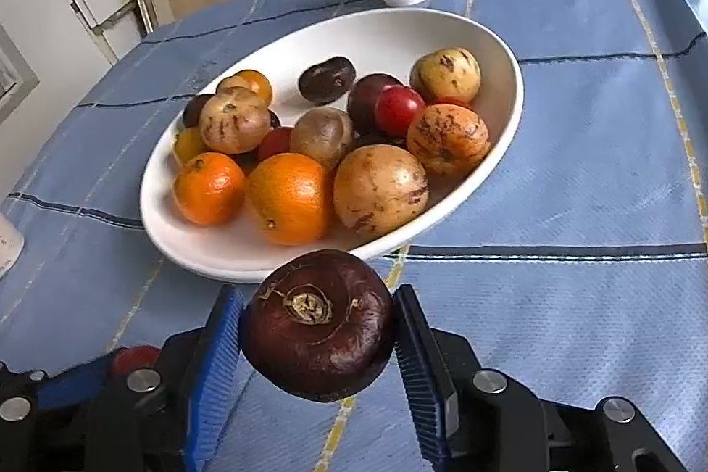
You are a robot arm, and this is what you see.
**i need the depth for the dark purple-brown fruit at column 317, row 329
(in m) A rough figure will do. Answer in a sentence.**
The depth of the dark purple-brown fruit at column 317, row 329 is 0.11 metres.

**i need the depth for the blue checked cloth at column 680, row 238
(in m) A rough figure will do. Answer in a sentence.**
The depth of the blue checked cloth at column 680, row 238 is 0.16 metres.

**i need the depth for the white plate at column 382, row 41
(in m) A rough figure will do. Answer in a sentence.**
The depth of the white plate at column 382, row 41 is 0.34 metres.

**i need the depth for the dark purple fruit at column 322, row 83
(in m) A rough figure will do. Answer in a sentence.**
The depth of the dark purple fruit at column 322, row 83 is 0.32 metres.

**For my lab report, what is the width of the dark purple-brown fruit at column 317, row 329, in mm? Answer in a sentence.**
Side to side, the width of the dark purple-brown fruit at column 317, row 329 is about 39 millimetres.

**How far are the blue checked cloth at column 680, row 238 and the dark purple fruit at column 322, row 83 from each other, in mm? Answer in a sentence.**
Measured point to point, the blue checked cloth at column 680, row 238 and the dark purple fruit at column 322, row 83 are 249 millimetres apart.

